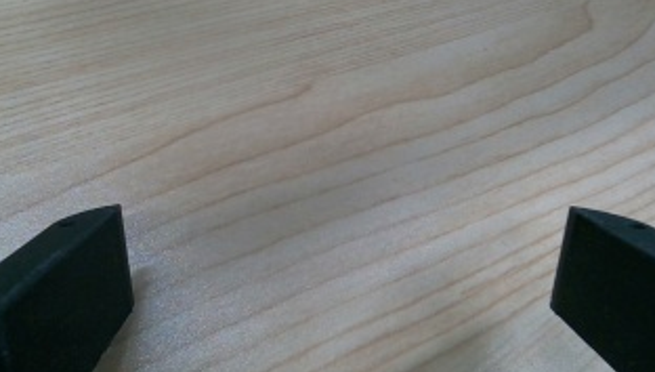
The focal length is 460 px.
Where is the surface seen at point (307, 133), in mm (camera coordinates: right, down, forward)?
(-7, -18, 156)

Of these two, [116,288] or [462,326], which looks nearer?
[116,288]

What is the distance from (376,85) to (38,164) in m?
0.118

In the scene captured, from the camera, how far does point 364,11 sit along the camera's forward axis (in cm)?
19.7

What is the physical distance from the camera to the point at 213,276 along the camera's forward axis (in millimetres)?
123

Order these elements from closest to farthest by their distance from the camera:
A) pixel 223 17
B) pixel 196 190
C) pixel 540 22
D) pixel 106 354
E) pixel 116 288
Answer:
1. pixel 116 288
2. pixel 106 354
3. pixel 196 190
4. pixel 223 17
5. pixel 540 22

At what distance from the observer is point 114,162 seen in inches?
5.20

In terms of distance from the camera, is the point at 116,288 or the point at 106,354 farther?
the point at 106,354

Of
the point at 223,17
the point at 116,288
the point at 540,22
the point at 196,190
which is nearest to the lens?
the point at 116,288

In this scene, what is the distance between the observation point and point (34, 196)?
0.396ft

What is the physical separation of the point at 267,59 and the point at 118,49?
0.052 metres

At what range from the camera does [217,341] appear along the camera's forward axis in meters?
0.115

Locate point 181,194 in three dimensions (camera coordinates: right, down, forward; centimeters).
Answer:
(-4.3, 0.3, 13.3)

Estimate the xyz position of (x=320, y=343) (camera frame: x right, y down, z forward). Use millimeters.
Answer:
(-2, 42, 121)

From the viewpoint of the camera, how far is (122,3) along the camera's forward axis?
0.537 feet

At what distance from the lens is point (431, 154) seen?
0.165m

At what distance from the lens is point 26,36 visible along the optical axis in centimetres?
14.5

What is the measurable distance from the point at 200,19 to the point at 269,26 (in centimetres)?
2.6

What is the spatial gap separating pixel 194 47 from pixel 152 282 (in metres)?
0.087

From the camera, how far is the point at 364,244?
14.0 centimetres

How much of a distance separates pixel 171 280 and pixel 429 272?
0.249 ft

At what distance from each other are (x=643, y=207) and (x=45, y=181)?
0.670 ft

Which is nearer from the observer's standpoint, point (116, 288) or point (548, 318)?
point (116, 288)
